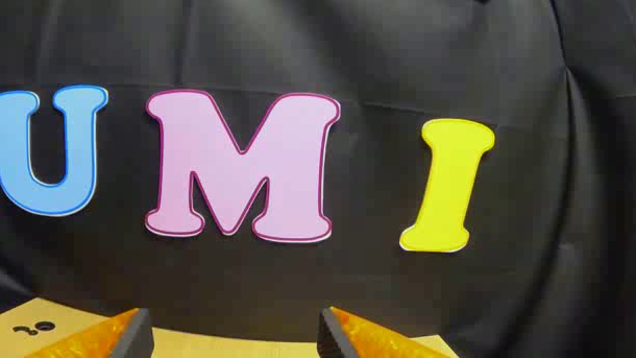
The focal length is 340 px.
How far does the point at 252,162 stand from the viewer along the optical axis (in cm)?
59.6

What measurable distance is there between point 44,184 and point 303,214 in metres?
0.550

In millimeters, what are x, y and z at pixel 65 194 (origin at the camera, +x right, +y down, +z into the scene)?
(-508, 43, 542)

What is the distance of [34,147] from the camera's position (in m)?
0.512

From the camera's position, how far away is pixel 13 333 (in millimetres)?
457

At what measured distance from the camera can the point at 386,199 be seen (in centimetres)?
64.7

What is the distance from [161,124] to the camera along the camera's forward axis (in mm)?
555

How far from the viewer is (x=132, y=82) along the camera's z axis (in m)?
0.530

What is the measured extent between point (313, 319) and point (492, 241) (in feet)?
1.484

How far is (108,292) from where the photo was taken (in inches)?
24.94

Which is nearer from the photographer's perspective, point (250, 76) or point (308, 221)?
point (250, 76)

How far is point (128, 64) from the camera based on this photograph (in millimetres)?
520

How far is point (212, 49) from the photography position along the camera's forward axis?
1.776ft

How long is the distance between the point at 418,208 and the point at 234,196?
36.4 cm

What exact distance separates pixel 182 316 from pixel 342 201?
464 millimetres

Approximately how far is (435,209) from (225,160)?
0.428 metres

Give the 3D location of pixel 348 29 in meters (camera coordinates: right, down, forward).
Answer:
(0.072, -0.312, 0.575)

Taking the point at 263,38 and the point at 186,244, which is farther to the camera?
the point at 186,244

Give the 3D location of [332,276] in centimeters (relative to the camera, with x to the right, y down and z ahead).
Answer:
(3.6, 22.5, 67.0)

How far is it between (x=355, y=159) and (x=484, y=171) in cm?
29.3
